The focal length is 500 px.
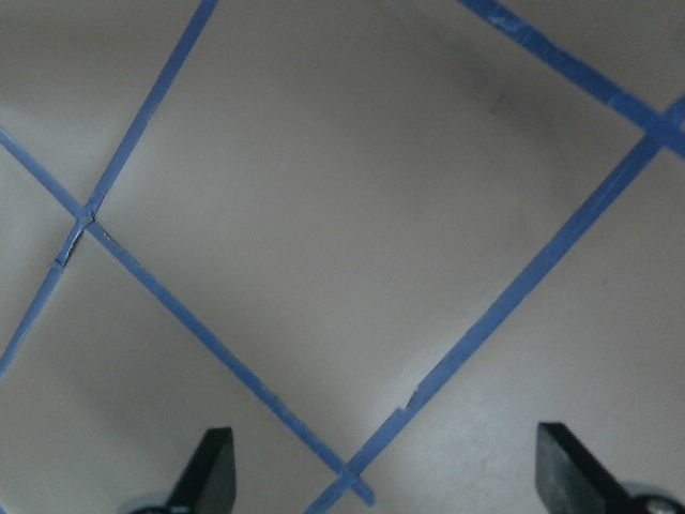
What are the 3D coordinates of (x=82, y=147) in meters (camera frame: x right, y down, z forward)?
(-0.174, -0.073, 0.331)

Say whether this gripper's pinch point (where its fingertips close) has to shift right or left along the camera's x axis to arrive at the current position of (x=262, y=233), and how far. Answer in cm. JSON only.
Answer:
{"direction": "left", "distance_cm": 6.1}

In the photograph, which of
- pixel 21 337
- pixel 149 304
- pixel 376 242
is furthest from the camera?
pixel 21 337

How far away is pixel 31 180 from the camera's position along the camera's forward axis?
346 mm

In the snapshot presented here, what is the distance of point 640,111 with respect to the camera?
0.23 meters

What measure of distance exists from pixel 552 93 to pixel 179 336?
260 mm

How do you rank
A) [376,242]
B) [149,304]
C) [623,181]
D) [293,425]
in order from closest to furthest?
1. [623,181]
2. [376,242]
3. [293,425]
4. [149,304]

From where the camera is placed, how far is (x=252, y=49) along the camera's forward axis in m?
0.29

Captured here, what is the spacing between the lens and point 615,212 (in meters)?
0.24

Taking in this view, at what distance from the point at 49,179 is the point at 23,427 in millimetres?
190

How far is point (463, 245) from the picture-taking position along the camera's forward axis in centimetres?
26.5

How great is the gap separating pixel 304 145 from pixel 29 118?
20.5cm

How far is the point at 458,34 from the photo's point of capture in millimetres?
254

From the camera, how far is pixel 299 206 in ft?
0.95

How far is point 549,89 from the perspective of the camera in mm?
245

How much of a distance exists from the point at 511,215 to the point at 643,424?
124mm

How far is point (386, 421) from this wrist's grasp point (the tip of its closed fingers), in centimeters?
13.4

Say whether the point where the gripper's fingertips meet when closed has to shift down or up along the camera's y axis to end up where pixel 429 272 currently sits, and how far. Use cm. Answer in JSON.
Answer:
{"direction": "up", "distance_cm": 4.9}

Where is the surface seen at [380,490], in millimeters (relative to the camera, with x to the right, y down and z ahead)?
(21, 138, 294)

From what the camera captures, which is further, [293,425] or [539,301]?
[293,425]

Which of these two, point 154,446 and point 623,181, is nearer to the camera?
point 623,181

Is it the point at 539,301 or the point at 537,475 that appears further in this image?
the point at 539,301

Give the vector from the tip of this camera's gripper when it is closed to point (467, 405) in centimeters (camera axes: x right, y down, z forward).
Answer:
(5.6, 2.4, 11.4)

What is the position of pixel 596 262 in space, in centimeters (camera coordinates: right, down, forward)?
(12.5, 0.3, 24.7)

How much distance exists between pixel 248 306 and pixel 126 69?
16.9 centimetres

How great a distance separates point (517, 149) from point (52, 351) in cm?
33.8

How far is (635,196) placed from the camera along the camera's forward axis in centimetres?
23.9
